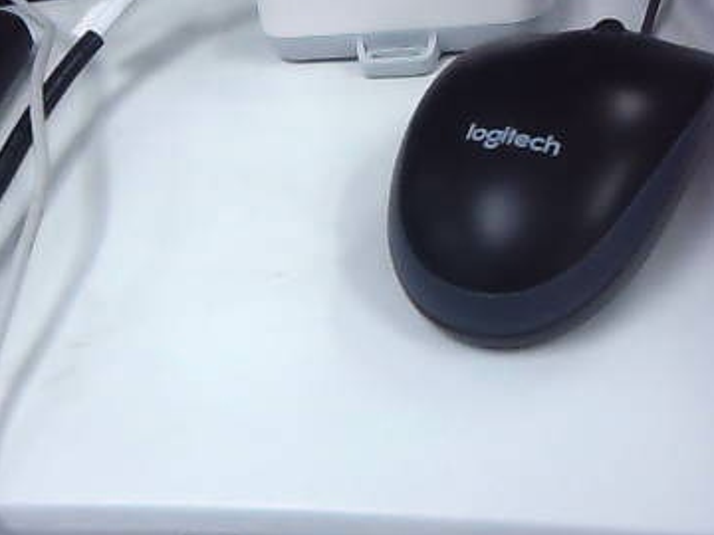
Query: Which is the more distant of the spot at pixel (252, 42) and the spot at pixel (217, 179)?
A. the spot at pixel (252, 42) B. the spot at pixel (217, 179)
Result: A. the spot at pixel (252, 42)
Query: the depth at the spot at pixel (116, 506)?
A. 178 mm B. 97 mm
Result: A. 178 mm
Query: what depth is the spot at pixel (377, 260) at
A. 435 mm B. 218 mm C. 868 mm D. 1734 mm
Result: B. 218 mm
Query: Which one's further back, the spot at pixel (300, 456) or the spot at pixel (88, 306)?
A. the spot at pixel (88, 306) B. the spot at pixel (300, 456)
Result: A. the spot at pixel (88, 306)
